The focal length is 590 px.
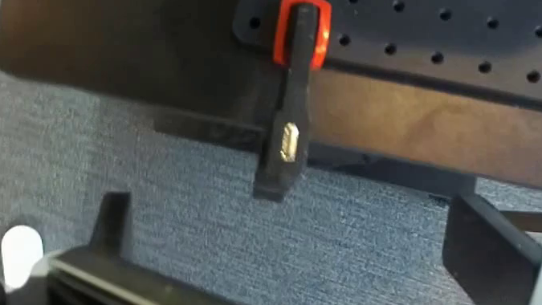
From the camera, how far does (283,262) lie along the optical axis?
1.17 m

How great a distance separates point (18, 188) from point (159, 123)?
0.33 m

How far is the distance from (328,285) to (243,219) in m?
0.20

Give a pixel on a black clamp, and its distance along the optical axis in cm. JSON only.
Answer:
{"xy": [293, 104], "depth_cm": 32.8}

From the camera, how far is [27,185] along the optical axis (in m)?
1.16

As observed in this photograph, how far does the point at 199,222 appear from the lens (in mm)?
1171

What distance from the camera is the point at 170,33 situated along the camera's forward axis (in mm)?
379

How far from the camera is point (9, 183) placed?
116.3 centimetres

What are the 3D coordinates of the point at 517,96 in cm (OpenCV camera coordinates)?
(13.3, -3.1, 34.7)

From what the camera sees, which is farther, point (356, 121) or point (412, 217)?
point (412, 217)

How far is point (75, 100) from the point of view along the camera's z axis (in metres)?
1.18

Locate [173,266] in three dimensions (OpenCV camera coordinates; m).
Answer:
(-0.194, 0.228, 1.164)

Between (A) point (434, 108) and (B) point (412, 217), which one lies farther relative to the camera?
(B) point (412, 217)

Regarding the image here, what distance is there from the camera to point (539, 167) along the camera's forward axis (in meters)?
0.35

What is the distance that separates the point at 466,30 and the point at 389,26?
1.67 inches

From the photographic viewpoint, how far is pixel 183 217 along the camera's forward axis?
117.0 centimetres

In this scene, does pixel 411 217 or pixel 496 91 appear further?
pixel 411 217

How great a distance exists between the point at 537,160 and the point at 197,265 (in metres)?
0.89
